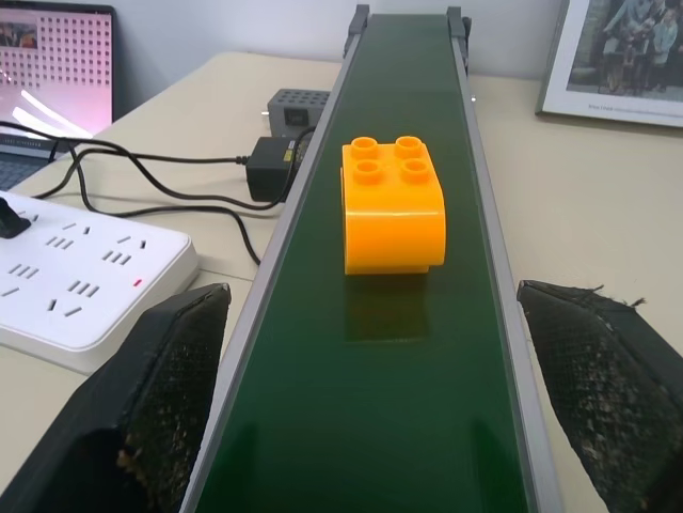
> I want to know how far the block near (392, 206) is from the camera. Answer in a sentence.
The camera is separated from the block near (392, 206) by 14 centimeters.
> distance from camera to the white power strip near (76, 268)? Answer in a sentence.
From the look of it, the white power strip near (76, 268) is 25 centimeters from the camera.
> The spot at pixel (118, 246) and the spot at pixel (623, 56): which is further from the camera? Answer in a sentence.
Of the spot at pixel (118, 246) and the spot at pixel (623, 56), the one sitting further away is the spot at pixel (623, 56).
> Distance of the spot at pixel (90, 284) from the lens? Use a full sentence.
The camera's distance to the spot at pixel (90, 284) comes out to 23 centimeters.
